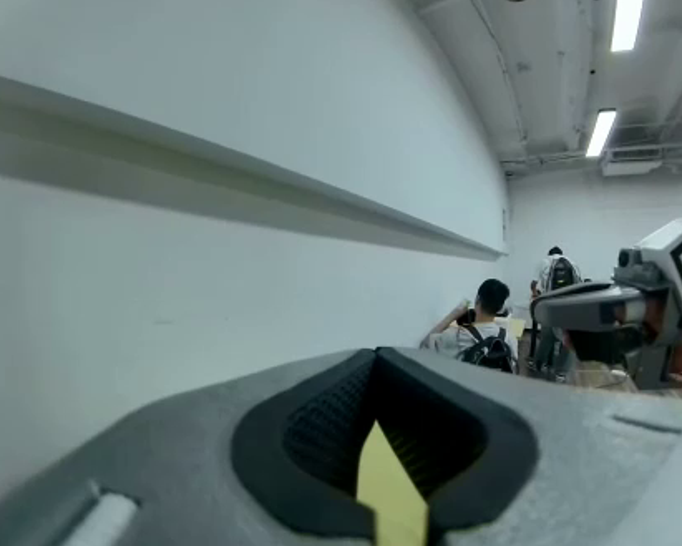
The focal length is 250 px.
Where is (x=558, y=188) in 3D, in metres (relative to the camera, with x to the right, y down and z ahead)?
(4.051, -1.471, 3.459)

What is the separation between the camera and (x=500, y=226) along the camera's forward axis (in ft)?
10.901

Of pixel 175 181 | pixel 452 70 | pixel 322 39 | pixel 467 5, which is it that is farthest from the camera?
pixel 452 70

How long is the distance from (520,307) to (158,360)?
5205mm

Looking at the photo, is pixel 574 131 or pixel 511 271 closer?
pixel 574 131

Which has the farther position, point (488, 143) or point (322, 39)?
point (488, 143)

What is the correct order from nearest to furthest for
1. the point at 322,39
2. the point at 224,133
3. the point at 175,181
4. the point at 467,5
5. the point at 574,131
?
the point at 224,133 → the point at 175,181 → the point at 322,39 → the point at 467,5 → the point at 574,131

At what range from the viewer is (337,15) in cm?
72.5

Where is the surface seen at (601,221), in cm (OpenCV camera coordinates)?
(462.9, -74.2, 301.1)

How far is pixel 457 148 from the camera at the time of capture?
1.783m

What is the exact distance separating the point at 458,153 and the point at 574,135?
9.115 ft

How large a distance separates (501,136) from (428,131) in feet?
8.213

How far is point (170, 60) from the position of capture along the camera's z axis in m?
0.405

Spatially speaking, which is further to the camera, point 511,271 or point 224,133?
point 511,271

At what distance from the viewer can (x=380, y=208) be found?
112.0cm

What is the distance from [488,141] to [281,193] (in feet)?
11.220

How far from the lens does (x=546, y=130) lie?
2.614 m

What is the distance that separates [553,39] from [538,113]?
1325mm

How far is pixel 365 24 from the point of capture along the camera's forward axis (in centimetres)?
85.3

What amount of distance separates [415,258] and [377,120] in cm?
92.5

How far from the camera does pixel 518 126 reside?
2392mm

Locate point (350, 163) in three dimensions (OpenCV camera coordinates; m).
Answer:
(0.031, -0.408, 0.876)

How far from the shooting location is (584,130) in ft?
7.473
